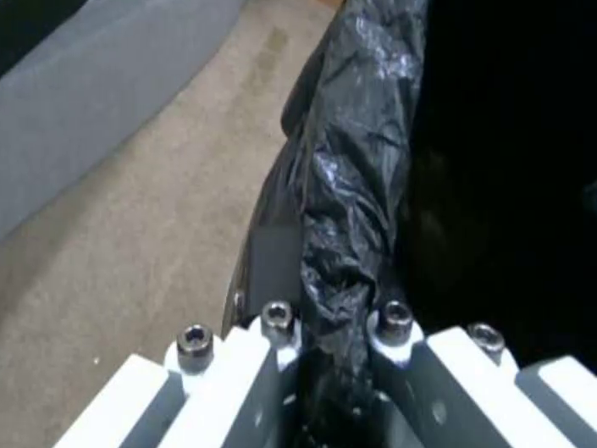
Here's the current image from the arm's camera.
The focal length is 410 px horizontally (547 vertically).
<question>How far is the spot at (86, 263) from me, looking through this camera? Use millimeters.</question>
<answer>530 millimeters</answer>
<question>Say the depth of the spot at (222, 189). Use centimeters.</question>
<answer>68.1 centimeters</answer>
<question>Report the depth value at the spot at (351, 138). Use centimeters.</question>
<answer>11.1 centimeters</answer>
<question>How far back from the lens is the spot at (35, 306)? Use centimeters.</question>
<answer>47.9 centimeters</answer>
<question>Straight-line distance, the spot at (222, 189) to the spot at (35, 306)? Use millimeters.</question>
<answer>303 millimeters</answer>
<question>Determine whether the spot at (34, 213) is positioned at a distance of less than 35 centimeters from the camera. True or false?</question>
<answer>false</answer>
